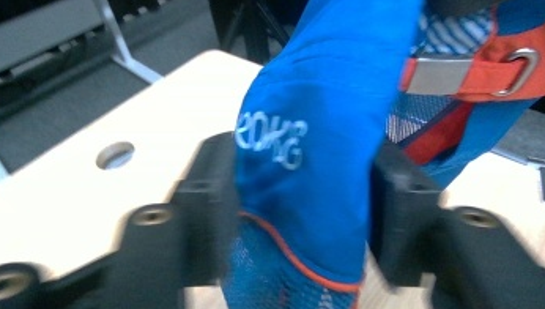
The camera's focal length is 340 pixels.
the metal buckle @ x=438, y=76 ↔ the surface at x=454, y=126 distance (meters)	0.05
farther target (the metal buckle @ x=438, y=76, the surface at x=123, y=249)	metal buckle @ x=438, y=76
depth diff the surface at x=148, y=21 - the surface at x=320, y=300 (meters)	1.98
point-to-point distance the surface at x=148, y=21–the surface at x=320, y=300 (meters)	2.30
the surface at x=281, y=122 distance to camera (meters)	0.10
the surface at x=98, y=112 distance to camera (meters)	1.48
